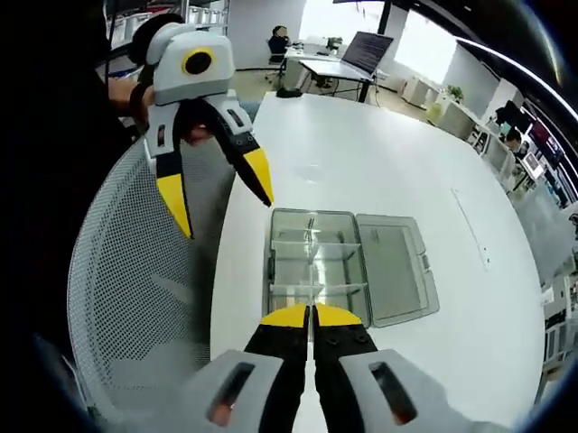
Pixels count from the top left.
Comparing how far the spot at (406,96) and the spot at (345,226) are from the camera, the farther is the spot at (406,96).
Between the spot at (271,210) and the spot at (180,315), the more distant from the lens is the spot at (271,210).
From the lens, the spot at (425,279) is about 9 inches away.
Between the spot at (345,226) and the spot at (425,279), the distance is 6 inches.
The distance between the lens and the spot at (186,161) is 9 inches.
